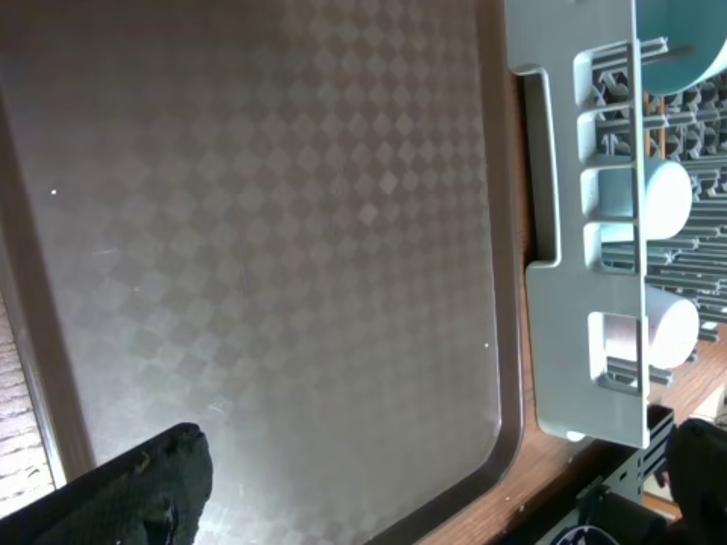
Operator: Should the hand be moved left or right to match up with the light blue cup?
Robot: Aligning the TCP with the light blue cup requires a shift to the right.
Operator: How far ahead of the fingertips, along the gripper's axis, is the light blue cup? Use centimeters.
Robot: The forward offset of the light blue cup from the gripper's fingertips along the tool axis is 33.6 cm.
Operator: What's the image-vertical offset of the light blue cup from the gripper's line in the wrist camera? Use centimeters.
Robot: The up/down move of the end effector in its own frame that lines it up with the light blue cup is 7.9 cm up.
